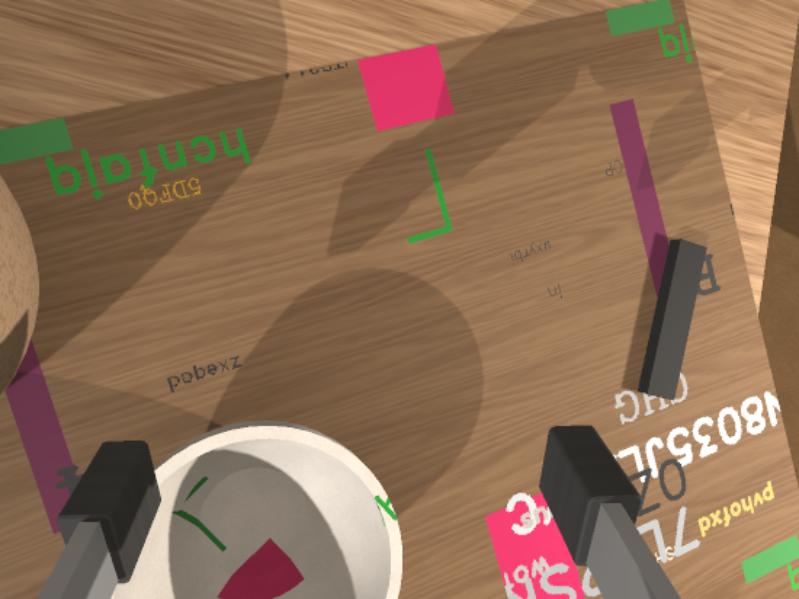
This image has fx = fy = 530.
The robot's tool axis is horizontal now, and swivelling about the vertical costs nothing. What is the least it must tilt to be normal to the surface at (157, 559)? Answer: Around 35 degrees
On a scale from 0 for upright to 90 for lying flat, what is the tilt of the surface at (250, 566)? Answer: Around 90 degrees
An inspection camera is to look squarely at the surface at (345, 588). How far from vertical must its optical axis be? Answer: Around 63 degrees
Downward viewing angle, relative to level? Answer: Around 72 degrees
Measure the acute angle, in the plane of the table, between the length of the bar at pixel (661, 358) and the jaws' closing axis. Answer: Around 74 degrees
